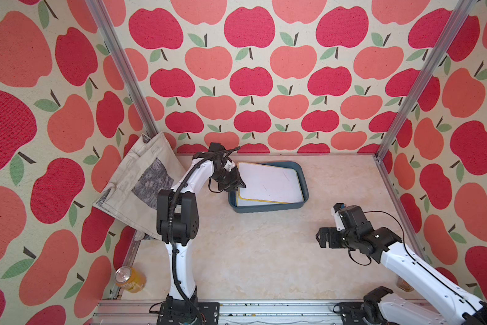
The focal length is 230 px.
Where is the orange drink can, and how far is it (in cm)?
(134, 280), 74.1 cm
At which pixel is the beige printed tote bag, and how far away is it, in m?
(156, 169), 0.906 m
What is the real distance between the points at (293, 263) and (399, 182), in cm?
68.7
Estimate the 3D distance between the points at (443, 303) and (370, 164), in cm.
84.1
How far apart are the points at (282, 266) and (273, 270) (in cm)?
4.4
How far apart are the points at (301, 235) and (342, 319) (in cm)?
31.3
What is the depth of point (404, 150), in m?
1.084
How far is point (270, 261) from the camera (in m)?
0.880
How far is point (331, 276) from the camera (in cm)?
83.8
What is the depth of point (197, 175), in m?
0.648
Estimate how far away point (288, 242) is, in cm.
92.3
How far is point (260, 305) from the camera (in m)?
0.790
